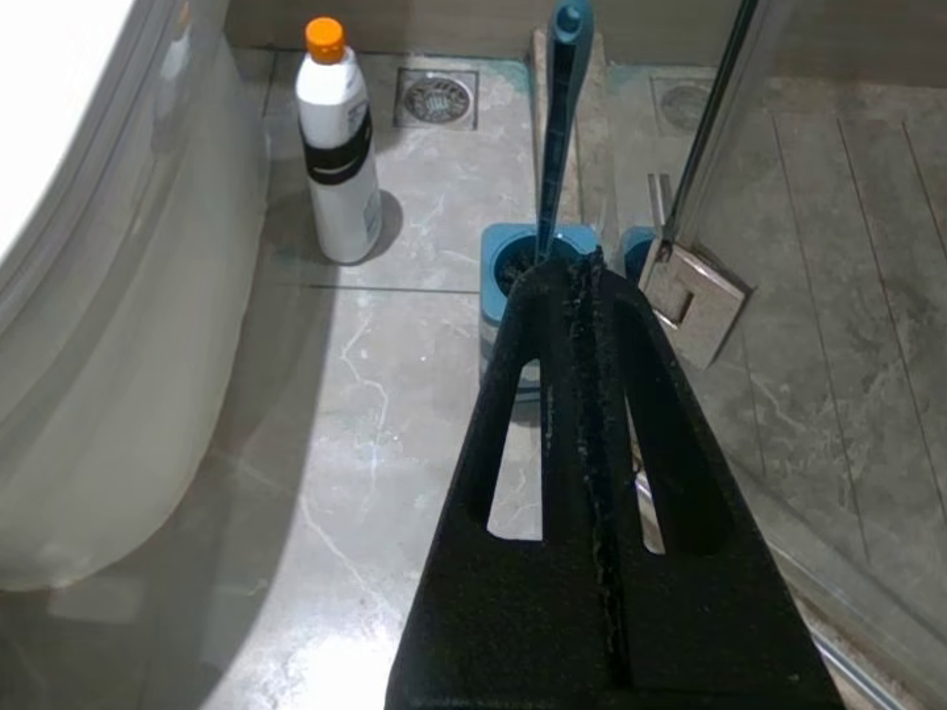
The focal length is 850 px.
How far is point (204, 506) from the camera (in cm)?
69.2
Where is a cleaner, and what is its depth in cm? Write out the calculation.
Pixel: (332, 95)
Endpoints: (303, 144), (371, 135)
Span in the image = √((371 - 303)² + (144 - 135)²) = 69 px
Real span ≈ 5.6 cm
Distance = focal length × real span / span in the image = 850 × 5.6 / 69 = 69.0 cm
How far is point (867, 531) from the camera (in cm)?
61.4
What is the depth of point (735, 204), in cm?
43.8
